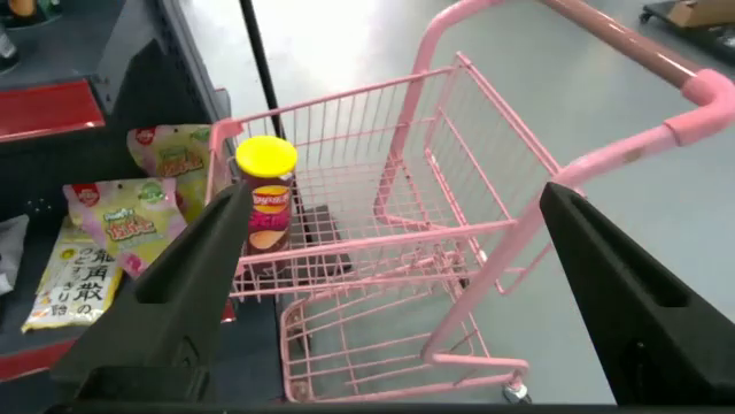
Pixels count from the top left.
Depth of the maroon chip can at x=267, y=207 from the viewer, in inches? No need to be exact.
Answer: The maroon chip can at x=267, y=207 sits about 18 inches away.
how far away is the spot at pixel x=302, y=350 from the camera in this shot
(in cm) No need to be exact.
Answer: It's about 103 centimeters away.
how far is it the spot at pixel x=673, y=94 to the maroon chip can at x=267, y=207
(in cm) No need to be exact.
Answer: About 248 centimeters apart.
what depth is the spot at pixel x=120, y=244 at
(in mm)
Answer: Looks like 613 millimeters.
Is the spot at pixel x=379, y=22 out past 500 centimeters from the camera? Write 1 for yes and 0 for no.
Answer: 0
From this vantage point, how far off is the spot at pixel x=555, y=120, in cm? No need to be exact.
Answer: Approximately 194 centimeters.
